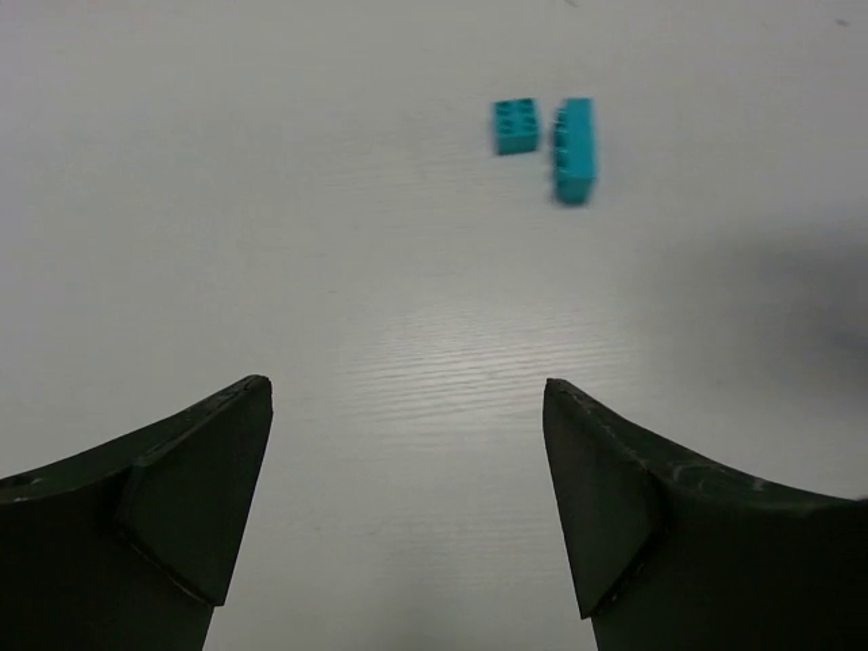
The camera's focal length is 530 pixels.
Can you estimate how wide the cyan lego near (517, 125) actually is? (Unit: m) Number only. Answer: 0.032
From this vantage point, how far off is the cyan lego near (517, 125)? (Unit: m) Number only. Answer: 0.378
